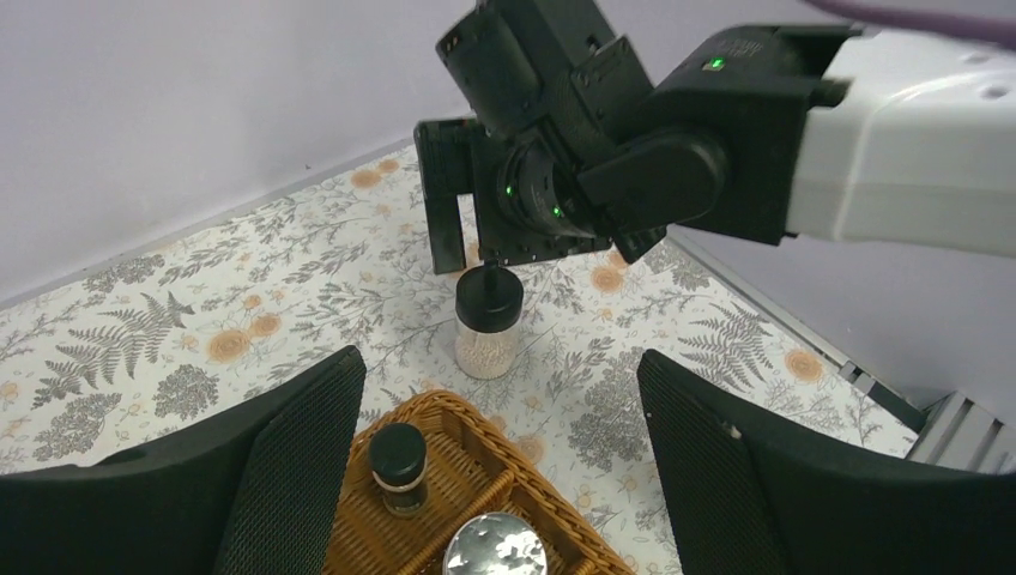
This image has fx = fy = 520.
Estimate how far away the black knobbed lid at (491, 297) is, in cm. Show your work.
Real size ≈ 5.9 cm
Edges: (457, 297), (522, 297)
Apparent size = 522 - 457 = 65 px
Depth = focal length · real size / apparent size = 520 · 5.9 / 65 = 47.2 cm
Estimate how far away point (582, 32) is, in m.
0.214
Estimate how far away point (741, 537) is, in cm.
8.6
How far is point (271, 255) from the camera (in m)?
0.614
